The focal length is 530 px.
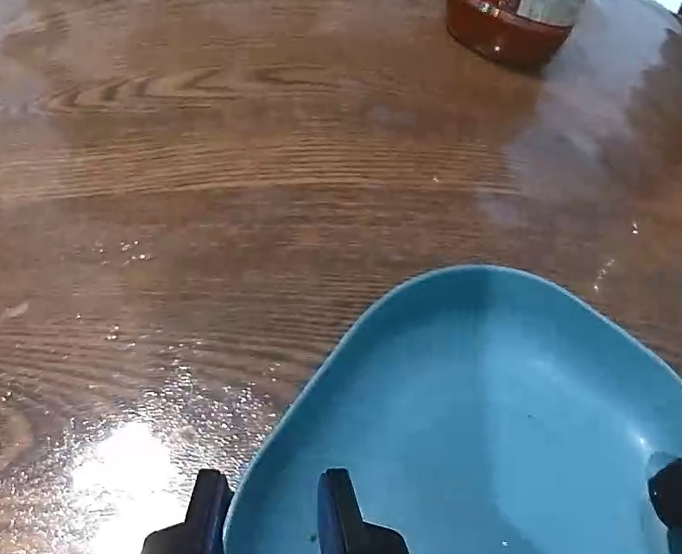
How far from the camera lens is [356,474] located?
124 millimetres

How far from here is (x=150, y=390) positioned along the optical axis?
0.134 metres

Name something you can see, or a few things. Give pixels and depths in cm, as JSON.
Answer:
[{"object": "round wooden table", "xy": [125, 121], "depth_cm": 19.6}, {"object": "blue bowl", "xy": [488, 449], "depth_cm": 13.5}]

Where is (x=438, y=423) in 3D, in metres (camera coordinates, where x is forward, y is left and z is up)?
(0.136, -0.027, -0.038)

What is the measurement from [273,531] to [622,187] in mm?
214

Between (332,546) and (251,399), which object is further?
(251,399)

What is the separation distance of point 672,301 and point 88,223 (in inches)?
8.82

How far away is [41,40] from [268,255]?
190 mm

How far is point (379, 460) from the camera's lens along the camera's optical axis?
12.8 centimetres

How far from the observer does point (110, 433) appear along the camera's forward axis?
12.5cm

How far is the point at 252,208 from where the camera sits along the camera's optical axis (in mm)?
176

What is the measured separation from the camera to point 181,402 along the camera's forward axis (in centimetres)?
13.4

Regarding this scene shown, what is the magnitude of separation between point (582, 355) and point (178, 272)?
0.124m

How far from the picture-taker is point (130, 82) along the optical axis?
0.694ft

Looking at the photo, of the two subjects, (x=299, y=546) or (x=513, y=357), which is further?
(x=513, y=357)

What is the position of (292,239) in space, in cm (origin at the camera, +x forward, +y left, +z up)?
(17.1, 1.6, 1.2)

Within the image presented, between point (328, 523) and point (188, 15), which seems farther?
point (188, 15)

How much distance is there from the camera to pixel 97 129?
7.52 inches
